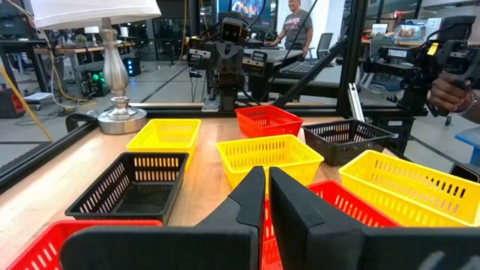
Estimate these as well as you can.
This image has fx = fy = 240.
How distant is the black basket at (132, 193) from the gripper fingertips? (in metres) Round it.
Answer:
approx 0.34 meters
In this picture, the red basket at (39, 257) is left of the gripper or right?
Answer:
The answer is left.
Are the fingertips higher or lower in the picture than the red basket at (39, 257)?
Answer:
The fingertips are higher in the picture.
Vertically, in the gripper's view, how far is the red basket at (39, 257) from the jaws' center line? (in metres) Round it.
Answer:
The red basket at (39, 257) is 0.12 meters down.
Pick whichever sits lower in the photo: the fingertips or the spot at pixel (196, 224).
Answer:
The spot at pixel (196, 224) is lower in the photo.
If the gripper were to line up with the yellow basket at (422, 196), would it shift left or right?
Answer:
For the yellow basket at (422, 196), it's right.
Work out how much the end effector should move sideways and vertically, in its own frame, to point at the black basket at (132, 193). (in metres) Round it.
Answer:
Move the gripper 0.19 meters left and 0.16 meters down.
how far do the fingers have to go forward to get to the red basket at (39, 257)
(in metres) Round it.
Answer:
Looks like 0.07 meters.
